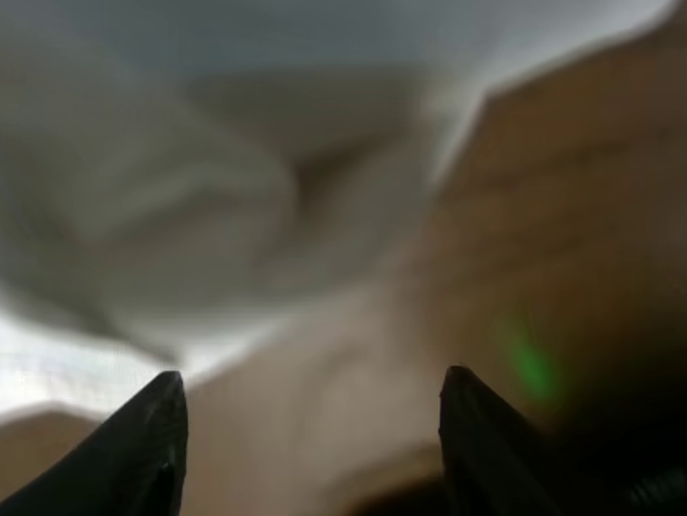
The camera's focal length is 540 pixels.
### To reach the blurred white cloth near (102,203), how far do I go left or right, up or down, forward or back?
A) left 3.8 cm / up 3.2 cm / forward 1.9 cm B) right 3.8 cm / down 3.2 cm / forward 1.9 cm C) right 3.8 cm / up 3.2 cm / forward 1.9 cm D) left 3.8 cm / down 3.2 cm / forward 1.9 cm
A) left 3.8 cm / up 3.2 cm / forward 1.9 cm

